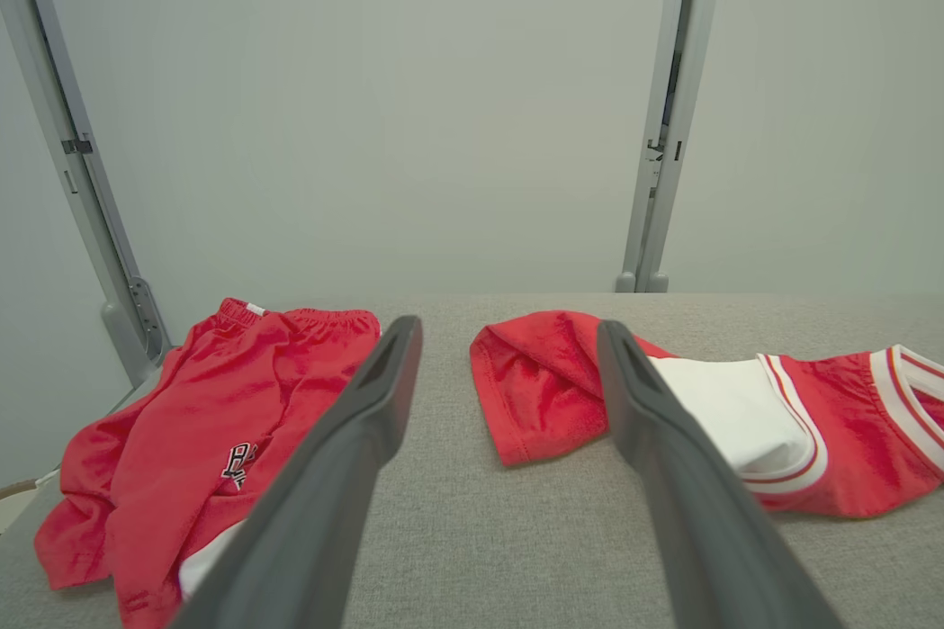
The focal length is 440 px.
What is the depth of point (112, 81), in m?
0.692
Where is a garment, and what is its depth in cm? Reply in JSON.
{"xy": [169, 469], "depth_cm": 23.9}
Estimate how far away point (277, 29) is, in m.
0.681
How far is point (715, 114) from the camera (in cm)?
77.3
